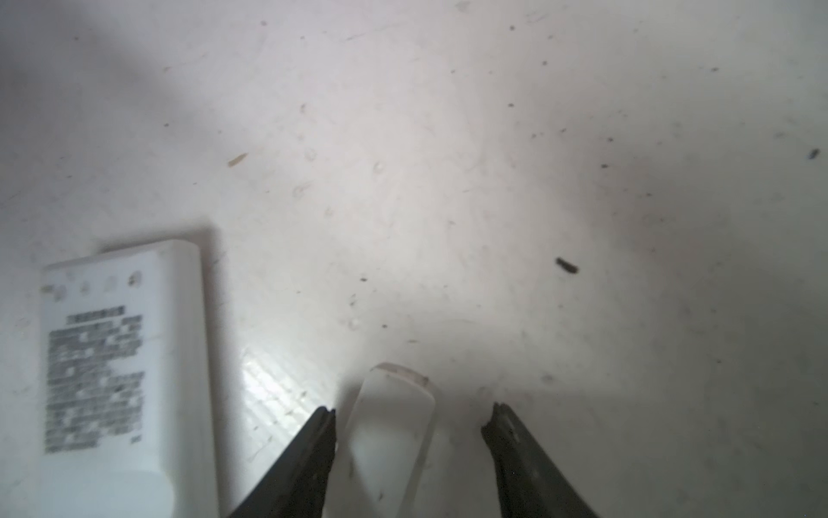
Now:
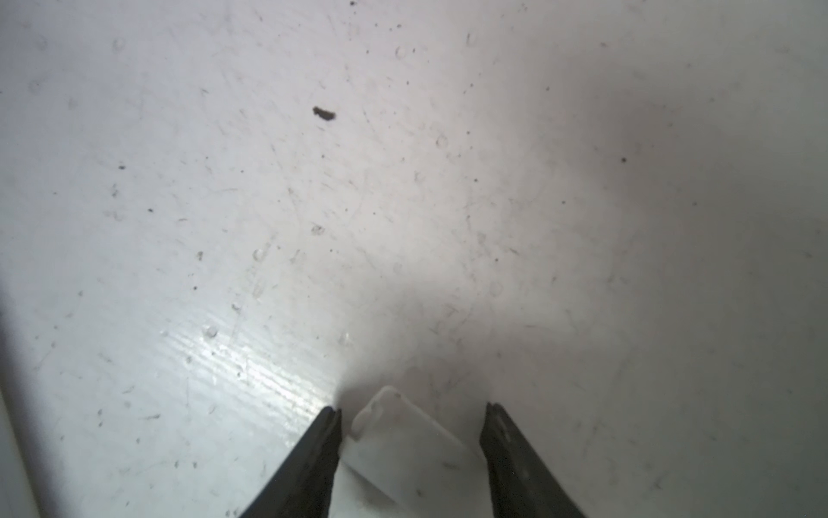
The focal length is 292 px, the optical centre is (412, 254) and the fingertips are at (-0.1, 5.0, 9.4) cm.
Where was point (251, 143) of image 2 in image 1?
[490, 280]
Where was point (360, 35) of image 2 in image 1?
[608, 196]
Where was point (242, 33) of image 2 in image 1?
[494, 175]
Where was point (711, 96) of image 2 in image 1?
out of view
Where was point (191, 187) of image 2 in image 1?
[426, 311]
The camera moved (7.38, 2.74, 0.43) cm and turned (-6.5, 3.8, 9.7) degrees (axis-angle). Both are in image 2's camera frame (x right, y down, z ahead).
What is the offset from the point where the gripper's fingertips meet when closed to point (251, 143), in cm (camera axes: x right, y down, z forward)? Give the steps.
In image 1: (490, 280)
Lens distortion: small
Corrected for the turn = (490, 280) rotated by (6.5, -3.8, -9.7) degrees = (470, 235)
Disparity in x = 470 - 251 = 219 px
Pixels from centre = 470 - 412 = 58 px
Depth = (focal length * move right - pixels from centre * move ahead) / disparity = (292 * 7.38 - 58 * 0.43) / 219 = (2154.96 - 24.94) / 219 = 2130.02 / 219 = 9.7 cm
Right of the camera ~ -5.4 cm
Down from the camera ~ -3.5 cm
Offset = (right, down, depth) - fingertips = (-5.4, -3.5, 9.7) - (-0.1, 5.0, 9.4) = (-5.3, -8.5, 0.3) cm
Between the fingers? no
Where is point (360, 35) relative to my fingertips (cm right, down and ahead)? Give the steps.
In image 1: (608, 196)
Lens distortion: small
Corrected for the turn = (608, 196) rotated by (6.5, -3.8, -9.7) degrees = (572, 133)
Disparity in x = 572 - 360 = 212 px
Pixels from centre = 572 - 412 = 160 px
Depth = (focal length * move right - pixels from centre * move ahead) / disparity = (292 * 7.38 - 160 * 0.43) / 212 = (2154.96 - 68.8) / 212 = 2086.16 / 212 = 9.8 cm
Right of the camera ~ -1.8 cm
Down from the camera ~ -6.9 cm
Offset = (right, down, depth) - fingertips = (-1.8, -6.9, 9.8) - (-0.1, 5.0, 9.4) = (-1.7, -11.9, 0.4) cm
Between the fingers? no
